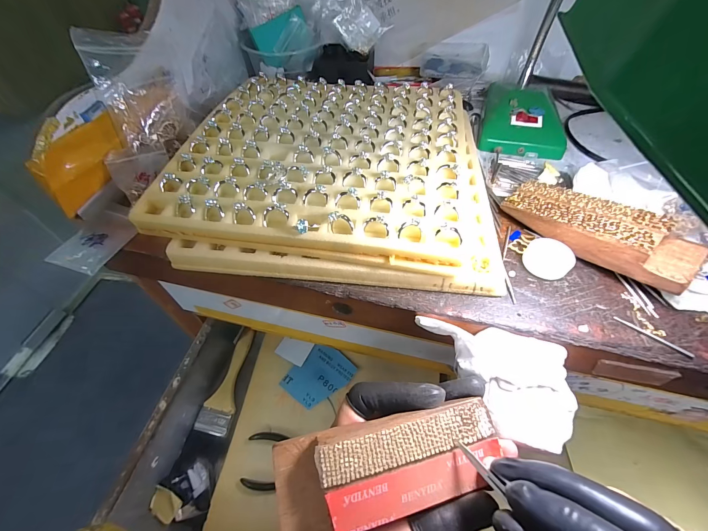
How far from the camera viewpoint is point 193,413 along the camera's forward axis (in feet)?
1.31

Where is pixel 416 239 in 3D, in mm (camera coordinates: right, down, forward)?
(45, -19, 217)

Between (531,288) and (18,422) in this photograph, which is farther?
(18,422)

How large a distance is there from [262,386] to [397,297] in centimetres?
29.1

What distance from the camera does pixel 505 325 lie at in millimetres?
207

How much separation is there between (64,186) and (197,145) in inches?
4.33

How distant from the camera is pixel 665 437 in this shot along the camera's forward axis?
33.3 centimetres

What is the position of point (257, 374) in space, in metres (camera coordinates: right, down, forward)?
(-0.138, 0.156, 0.427)

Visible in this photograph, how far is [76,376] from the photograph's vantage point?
1122 millimetres

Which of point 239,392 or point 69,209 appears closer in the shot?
point 69,209

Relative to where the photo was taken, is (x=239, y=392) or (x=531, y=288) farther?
(x=239, y=392)

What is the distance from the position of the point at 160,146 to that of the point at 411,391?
1.068 ft

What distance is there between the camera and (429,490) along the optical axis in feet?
0.53

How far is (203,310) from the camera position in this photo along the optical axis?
0.35 m

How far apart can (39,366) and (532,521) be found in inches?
64.89

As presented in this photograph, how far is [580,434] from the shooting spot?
351 millimetres

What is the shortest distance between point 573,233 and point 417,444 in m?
0.19

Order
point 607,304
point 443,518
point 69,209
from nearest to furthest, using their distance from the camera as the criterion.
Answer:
point 443,518 → point 607,304 → point 69,209

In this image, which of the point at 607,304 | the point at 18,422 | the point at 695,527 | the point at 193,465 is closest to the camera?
the point at 607,304

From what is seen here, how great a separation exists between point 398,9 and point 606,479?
0.62 metres

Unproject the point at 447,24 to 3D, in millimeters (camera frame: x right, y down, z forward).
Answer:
(128, -331, 409)

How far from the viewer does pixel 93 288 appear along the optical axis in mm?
1312

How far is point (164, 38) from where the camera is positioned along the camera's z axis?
0.31m
